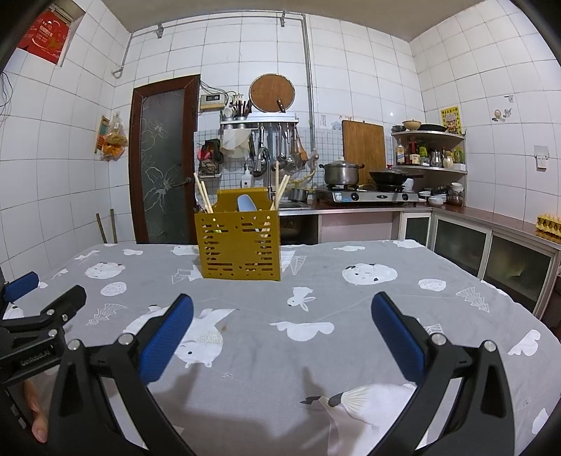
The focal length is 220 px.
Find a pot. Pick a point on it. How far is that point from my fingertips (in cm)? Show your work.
Where the fingertips would meet: at (282, 290), depth ≈ 12.9 cm
Pot: at (339, 171), depth ≈ 134.4 cm
Ahead = object depth - fingertip depth = 134.4 - 12.9 = 121.5 cm
Right of the fingertips ≈ 38.4 cm
Down from the fingertips ≈ -42.2 cm
Total distance = √(ahead² + right² + down²) = √(121.5² + 38.4² + (-42.2)²) = 134.2 cm
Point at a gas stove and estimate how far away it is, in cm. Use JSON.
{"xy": [330, 195], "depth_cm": 129.7}
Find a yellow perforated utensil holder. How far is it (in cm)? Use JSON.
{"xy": [238, 244], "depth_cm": 37.8}
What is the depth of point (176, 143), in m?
1.507
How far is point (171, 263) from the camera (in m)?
0.455
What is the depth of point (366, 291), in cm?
32.6
